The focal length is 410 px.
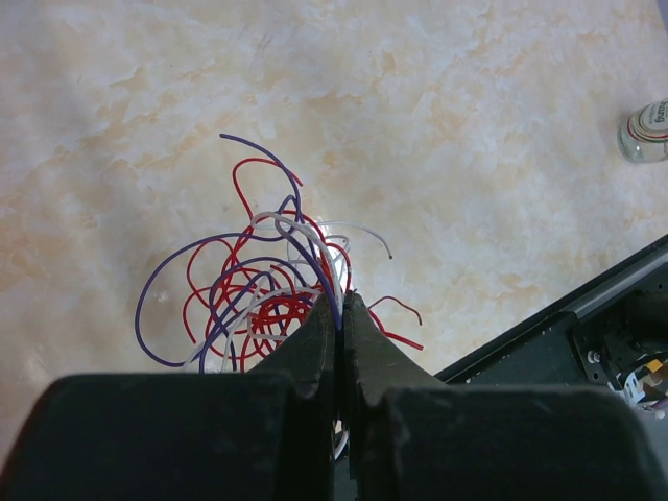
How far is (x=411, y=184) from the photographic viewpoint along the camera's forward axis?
369mm

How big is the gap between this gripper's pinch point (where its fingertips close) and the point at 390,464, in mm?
113

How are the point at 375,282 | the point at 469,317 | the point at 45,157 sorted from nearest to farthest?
the point at 45,157 → the point at 375,282 → the point at 469,317

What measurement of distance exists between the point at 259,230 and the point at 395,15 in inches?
9.52

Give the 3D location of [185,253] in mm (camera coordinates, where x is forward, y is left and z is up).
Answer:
(295, 112, -1)

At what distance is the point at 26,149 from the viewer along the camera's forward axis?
0.264m

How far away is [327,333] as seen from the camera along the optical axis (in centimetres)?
10.2

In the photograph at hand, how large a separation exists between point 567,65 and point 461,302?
0.305 meters

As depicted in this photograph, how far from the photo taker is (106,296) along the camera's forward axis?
27.4cm

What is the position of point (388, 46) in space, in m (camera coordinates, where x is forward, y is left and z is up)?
(0.372, -0.045, 0.188)

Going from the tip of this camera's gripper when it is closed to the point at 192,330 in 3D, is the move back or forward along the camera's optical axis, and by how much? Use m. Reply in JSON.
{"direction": "forward", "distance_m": 0.143}

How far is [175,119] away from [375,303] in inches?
8.35

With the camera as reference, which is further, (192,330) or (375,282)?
(375,282)

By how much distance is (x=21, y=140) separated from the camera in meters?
0.264

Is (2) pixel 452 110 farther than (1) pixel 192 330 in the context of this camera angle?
Yes

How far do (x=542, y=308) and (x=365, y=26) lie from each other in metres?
0.323

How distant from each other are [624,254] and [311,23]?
42.2 cm

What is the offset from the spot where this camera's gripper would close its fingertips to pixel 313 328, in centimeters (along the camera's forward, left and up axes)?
(-4.3, 0.8, -0.1)

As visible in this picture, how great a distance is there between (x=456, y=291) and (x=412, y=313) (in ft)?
0.167

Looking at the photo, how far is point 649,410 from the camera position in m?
0.452

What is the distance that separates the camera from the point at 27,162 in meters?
0.264

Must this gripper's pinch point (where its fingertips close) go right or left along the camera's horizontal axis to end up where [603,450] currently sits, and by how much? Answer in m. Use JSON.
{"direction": "right", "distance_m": 0.019}

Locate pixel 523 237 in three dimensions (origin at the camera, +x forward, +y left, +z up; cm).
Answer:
(41.2, -18.7, 1.4)

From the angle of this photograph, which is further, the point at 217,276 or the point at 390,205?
the point at 390,205

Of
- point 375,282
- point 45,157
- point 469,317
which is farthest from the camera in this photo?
point 469,317

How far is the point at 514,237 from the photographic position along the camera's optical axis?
40.8cm

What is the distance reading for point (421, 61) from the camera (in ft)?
1.260
